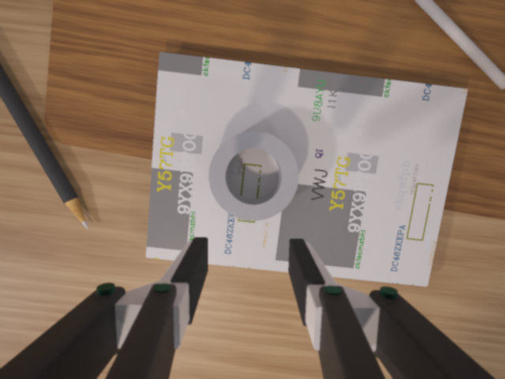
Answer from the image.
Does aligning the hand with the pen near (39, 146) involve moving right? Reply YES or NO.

NO

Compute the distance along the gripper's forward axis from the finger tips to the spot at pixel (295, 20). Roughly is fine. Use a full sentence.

For the fingertips to be even with the spot at pixel (295, 20), the arm must advance 0.08 metres.

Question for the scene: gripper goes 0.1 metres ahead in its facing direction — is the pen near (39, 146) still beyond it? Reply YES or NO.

NO

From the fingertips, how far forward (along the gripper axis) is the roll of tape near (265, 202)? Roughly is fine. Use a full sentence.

To be level with the roll of tape near (265, 202), the gripper must still advance 0.05 metres.

